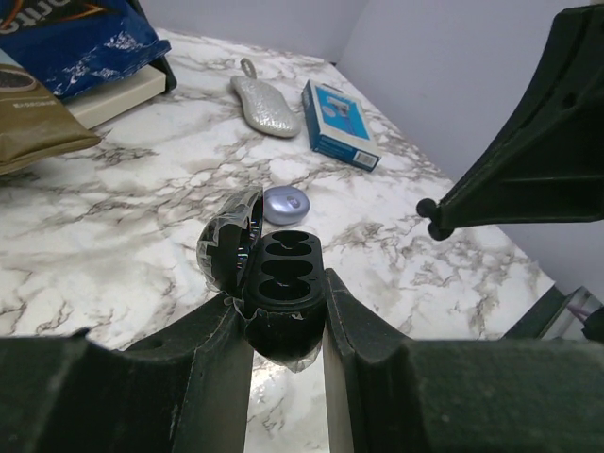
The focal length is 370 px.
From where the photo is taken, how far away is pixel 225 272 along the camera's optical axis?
0.318ft

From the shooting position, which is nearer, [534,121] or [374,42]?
[534,121]

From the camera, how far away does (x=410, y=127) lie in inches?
32.51

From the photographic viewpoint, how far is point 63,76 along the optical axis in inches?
13.81

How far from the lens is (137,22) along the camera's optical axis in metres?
0.40

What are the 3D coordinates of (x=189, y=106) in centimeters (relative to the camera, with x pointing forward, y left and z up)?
(51.2, 16.1, 17.4)

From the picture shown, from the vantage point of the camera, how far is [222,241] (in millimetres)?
96

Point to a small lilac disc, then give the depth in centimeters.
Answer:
(285,202), 41.7 centimeters

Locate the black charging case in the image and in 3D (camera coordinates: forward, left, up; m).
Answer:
(284, 284), at (0.109, 0.006, -0.016)

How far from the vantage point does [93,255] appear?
0.994ft

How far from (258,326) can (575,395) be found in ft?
0.26

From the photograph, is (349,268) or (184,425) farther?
(349,268)

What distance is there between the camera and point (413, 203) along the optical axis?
23.95 inches

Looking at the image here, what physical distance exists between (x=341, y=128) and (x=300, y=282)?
533 mm

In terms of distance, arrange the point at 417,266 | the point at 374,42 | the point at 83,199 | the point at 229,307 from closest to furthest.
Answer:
the point at 229,307 < the point at 83,199 < the point at 417,266 < the point at 374,42

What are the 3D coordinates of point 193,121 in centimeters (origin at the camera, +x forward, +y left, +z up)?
(49.2, 14.8, 14.7)

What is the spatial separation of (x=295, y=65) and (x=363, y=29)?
213 millimetres

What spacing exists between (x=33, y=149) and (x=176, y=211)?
129mm

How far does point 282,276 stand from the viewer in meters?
0.12
